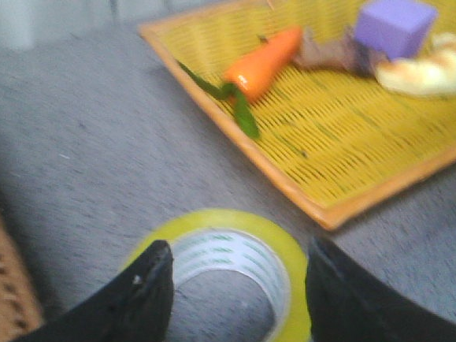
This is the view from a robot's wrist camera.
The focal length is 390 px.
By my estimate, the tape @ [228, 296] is 26.6 cm from the camera.
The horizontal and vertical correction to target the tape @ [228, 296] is 0.4 cm left and 10.0 cm down.
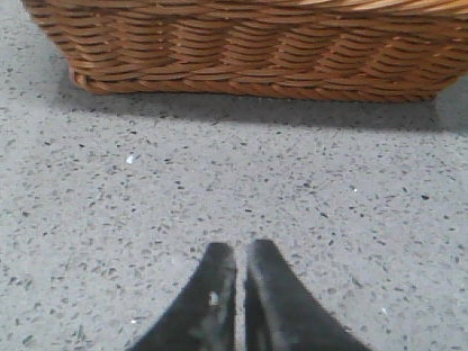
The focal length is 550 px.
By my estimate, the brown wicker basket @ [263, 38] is 22.3 cm from the camera.
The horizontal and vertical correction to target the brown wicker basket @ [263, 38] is 1.2 cm right and 3.5 cm up.
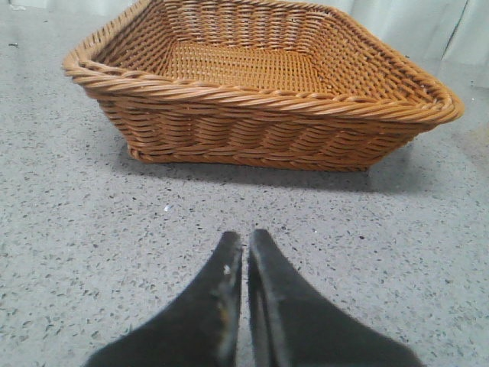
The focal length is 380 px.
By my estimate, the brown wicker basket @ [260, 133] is 23.5 cm from the camera.
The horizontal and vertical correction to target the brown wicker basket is 1.2 cm right and 1.0 cm up.
